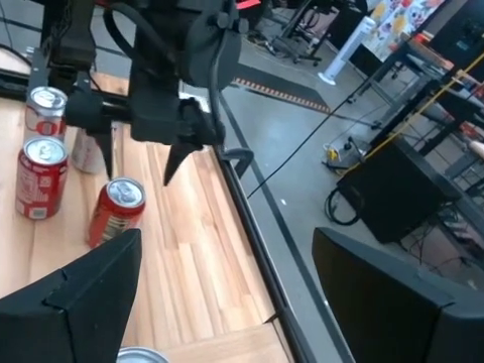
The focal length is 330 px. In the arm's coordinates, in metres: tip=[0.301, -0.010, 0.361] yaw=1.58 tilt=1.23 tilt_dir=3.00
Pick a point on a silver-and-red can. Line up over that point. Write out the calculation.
Silver-and-red can: at (42, 169)
Spot straight below the gripper: (140, 356)
Offset right in the picture ~ -0.128 m
Offset up in the picture ~ 0.258 m
Picture right, in the arm's axes = (cos(yaw), sin(yaw)) = (cos(1.58), sin(1.58)) = (-0.009, 1.000)
Picture up, in the arm's axes = (-sin(yaw), cos(yaw)) = (-1.000, -0.009)
Move = offset right * picture right + offset up * picture up = -0.128 * (-0.009, 1.000) + 0.258 * (-1.000, -0.009) = (-0.257, -0.130) m
Goal = tip + move = (0.301, -0.010) + (-0.257, -0.130) = (0.044, -0.140) m
Distance to move = sqrt((-0.257)**2 + (-0.130)**2) = 0.288 m
Already lined up (within 0.02 m)? 0.288 >= 0.02, so no
